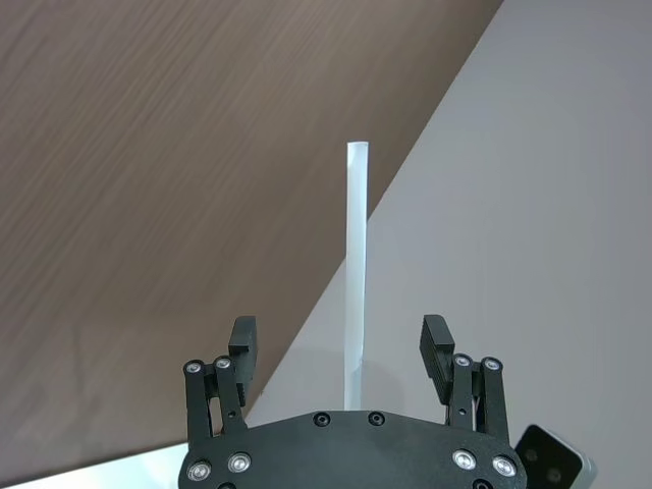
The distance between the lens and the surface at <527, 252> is 71.5 centimeters.
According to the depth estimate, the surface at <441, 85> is 82.1 centimeters from the camera.
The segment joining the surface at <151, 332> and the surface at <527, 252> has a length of 62.4 centimeters.
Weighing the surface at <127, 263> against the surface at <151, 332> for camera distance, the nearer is the surface at <127, 263>.
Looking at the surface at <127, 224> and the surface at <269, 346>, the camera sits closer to the surface at <127, 224>.
